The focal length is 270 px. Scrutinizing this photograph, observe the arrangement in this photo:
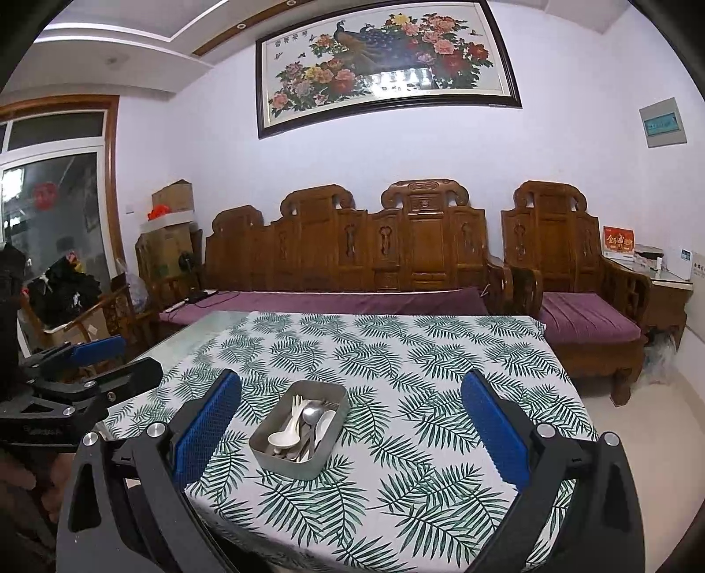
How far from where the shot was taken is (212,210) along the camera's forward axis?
2.044m

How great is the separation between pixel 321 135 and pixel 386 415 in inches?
67.55

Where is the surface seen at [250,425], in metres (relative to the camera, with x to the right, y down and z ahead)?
(-0.210, 0.267, 0.495)

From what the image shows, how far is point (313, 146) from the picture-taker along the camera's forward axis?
1617 millimetres

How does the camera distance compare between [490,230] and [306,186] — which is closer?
[490,230]

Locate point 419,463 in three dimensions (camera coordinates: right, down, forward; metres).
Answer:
(0.112, 0.272, 0.377)

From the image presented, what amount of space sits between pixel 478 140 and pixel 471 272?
0.806 meters

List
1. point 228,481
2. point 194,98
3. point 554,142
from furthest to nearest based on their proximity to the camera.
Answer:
1. point 194,98
2. point 554,142
3. point 228,481

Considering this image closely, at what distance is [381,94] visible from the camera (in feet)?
4.478

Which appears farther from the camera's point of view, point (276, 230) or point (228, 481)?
point (276, 230)

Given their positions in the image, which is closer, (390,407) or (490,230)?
(390,407)

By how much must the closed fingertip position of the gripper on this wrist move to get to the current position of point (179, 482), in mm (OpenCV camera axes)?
(-52, 19, -75)

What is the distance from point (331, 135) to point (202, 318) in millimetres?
1359

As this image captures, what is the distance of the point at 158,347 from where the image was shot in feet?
2.853

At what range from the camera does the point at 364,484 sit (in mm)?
351

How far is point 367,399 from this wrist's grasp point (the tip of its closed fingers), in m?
0.466

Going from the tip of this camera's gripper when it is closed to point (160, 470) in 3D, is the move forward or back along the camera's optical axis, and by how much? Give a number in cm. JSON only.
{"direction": "back", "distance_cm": 8.0}

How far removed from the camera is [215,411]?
87 millimetres

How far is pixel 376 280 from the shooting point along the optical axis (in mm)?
1620

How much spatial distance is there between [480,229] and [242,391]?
1.431m

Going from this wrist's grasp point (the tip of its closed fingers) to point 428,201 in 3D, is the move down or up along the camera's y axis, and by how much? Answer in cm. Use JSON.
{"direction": "up", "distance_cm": 60.2}

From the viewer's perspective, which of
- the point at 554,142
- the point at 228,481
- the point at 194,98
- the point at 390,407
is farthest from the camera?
the point at 194,98

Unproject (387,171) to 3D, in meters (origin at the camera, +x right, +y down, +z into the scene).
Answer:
(0.227, -0.775, 1.532)

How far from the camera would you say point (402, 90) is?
51.70 inches

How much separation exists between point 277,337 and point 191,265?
147.6 centimetres

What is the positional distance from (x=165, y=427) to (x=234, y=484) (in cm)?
41.5

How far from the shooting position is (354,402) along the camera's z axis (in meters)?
0.551
